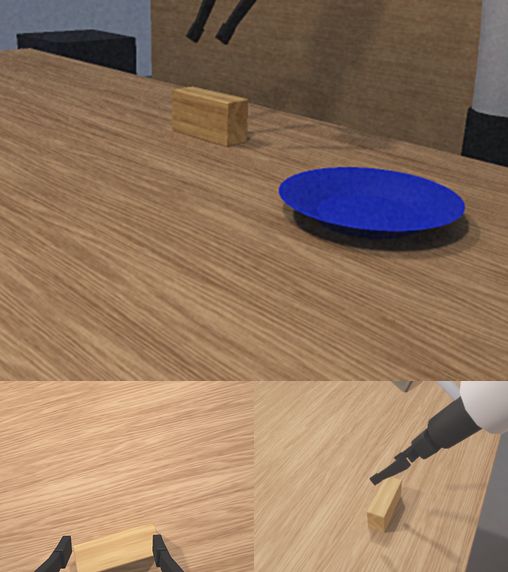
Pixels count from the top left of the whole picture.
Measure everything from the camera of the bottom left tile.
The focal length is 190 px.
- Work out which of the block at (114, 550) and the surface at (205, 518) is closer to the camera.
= block at (114, 550)
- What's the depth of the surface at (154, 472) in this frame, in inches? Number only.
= 11.7
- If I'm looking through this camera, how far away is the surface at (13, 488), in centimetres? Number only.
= 30.8
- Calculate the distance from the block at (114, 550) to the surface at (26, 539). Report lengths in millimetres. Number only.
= 148
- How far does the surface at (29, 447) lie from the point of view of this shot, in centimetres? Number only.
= 33.5
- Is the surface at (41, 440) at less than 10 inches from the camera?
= No
